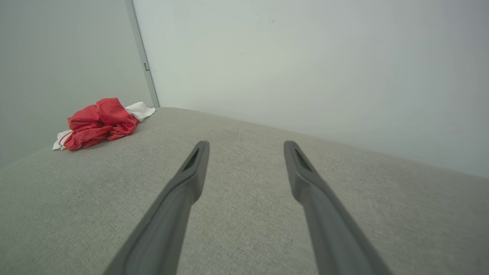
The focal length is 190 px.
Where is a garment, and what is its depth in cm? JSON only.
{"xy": [104, 121], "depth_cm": 41.9}
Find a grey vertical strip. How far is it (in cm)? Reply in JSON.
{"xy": [153, 98], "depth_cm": 99.4}
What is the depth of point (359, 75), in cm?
47.9
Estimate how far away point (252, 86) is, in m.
0.661
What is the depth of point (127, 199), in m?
0.266
